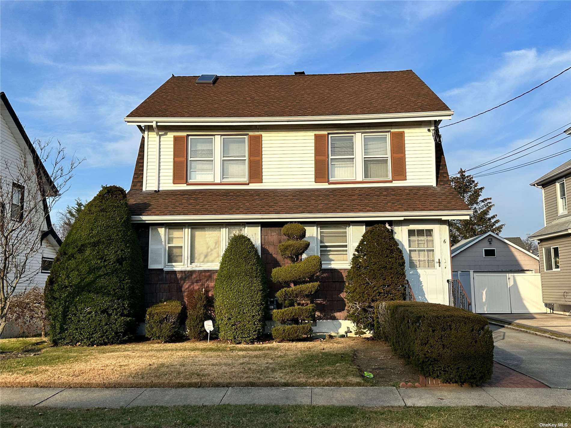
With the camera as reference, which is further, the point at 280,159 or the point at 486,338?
the point at 280,159

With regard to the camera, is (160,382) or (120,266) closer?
(160,382)

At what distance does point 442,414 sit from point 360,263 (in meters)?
5.79

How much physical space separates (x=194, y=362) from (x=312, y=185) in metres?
6.30

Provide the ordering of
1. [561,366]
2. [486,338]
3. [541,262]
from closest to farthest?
[486,338] → [561,366] → [541,262]

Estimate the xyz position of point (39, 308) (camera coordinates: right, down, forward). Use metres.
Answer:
(-6.22, 2.40, 12.06)

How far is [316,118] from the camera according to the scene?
13312mm

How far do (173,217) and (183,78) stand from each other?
689 cm

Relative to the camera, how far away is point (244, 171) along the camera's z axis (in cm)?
1370

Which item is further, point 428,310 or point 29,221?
point 29,221

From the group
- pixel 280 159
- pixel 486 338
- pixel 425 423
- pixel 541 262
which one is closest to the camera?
pixel 425 423

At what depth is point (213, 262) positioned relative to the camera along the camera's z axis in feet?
41.3

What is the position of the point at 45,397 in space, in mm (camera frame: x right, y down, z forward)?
(-3486, 2667, 6945)

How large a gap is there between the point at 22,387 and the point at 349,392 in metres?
5.09

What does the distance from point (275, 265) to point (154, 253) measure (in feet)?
10.5

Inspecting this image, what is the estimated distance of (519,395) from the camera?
6629 mm

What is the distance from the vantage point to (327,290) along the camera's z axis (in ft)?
40.0

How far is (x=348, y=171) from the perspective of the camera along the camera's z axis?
533 inches

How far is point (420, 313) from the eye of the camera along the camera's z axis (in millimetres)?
7414

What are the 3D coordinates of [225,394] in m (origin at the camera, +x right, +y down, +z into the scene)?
(-0.87, 2.61, 6.89)

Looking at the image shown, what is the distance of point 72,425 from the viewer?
218 inches

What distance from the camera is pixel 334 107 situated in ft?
45.8

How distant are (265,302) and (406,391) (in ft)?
16.2
